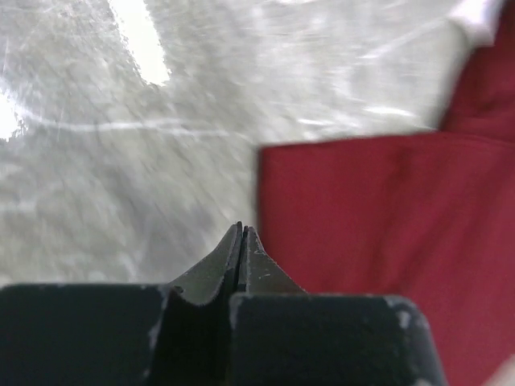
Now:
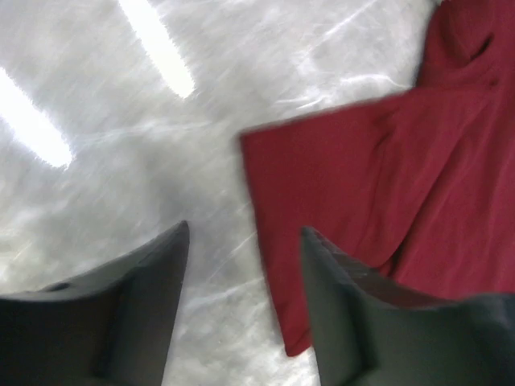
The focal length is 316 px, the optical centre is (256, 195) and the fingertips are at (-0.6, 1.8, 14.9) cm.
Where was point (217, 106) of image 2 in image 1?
[238, 115]
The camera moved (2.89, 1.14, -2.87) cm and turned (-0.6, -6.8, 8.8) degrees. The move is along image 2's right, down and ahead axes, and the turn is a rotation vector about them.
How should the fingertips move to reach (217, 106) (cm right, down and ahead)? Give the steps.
Match in image 1: (238, 115)
Lens distortion: small
Without the rotation = (238, 115) rotated by (0.6, 6.8, -8.8) degrees = (263, 112)
Parallax in x = 263 − 217 = 46 px
Pixels from centre = 263 − 256 = 7 px
Depth = (focal length × move right − pixels from centre × move ahead) / parallax = (316 × 2.89 − 7 × (-2.87)) / 46 = (913.24 − (-20.09)) / 46 = 933.33 / 46 = 20.3 cm
Right of the camera = (x − centre x) × depth / focal length = (217 − 256) × 20.3 / 316 = -2.5 cm
Down from the camera = (y − centre y) × depth / focal length = (106 − 195) × 20.3 / 316 = -5.7 cm
Offset = (right, down, depth) − fingertips = (-2.5, -5.7, 20.3) − (-0.6, 1.8, 14.9) = (-1.9, -7.5, 5.4) cm
Is that point where the fingertips would close? no
